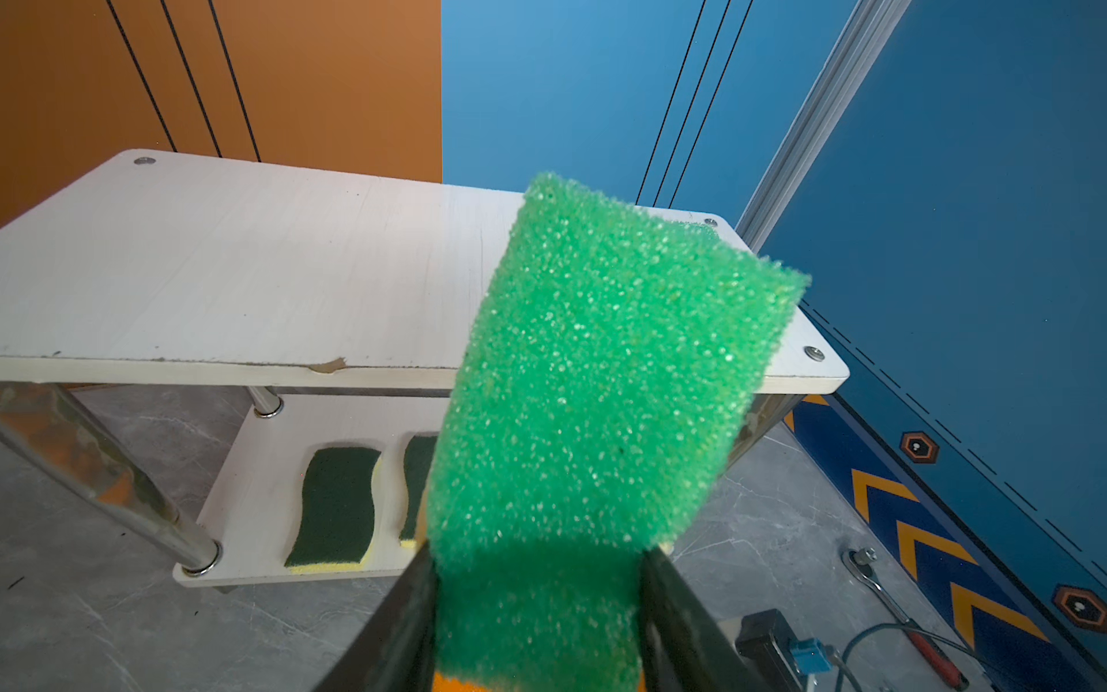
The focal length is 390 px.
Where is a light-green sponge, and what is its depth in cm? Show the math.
Pixel: (598, 390)
Endpoints: (450, 402), (703, 502)
Apparent span = √((703 − 450)² + (502 − 402)²) = 272 px
True span ≈ 6.0 cm
Depth = focal length × true span ÷ apparent span = 390 × 6.0 ÷ 272 = 8.6 cm
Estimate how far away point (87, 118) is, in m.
0.368
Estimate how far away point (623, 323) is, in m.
0.087
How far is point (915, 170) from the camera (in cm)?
53.1
